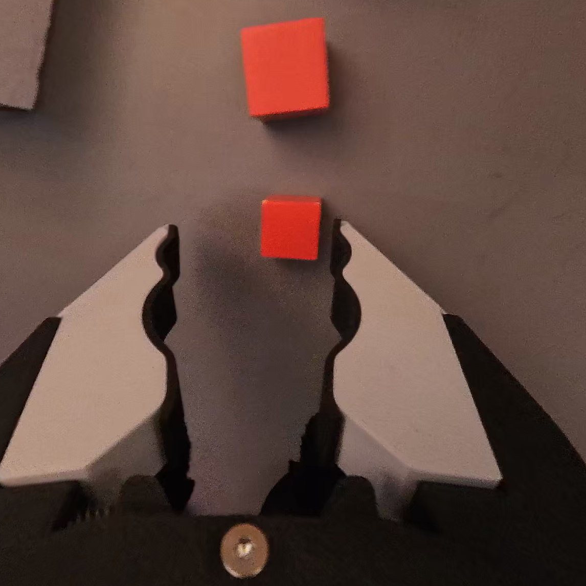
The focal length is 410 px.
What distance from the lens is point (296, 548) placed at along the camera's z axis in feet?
0.174

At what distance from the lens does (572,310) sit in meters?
0.168

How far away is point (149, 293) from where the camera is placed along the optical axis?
0.097 meters

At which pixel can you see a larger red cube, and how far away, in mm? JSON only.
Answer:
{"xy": [285, 68], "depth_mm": 121}

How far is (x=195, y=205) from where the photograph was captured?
0.162 m

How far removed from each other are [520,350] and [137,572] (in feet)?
0.543

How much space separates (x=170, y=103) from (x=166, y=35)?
23 millimetres

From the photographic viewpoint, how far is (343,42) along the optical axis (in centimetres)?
14.0

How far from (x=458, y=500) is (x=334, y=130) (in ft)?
0.410

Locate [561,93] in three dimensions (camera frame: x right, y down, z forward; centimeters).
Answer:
(8.9, -6.8, 14.2)

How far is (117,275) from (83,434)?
4.6 centimetres

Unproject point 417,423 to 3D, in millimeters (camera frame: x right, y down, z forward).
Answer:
(20, 21, 73)

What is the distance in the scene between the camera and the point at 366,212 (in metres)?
0.160

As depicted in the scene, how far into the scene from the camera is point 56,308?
0.598 feet

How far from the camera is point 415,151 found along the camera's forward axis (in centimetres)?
15.1

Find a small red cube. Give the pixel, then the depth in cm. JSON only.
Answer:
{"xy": [290, 226], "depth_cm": 14.2}
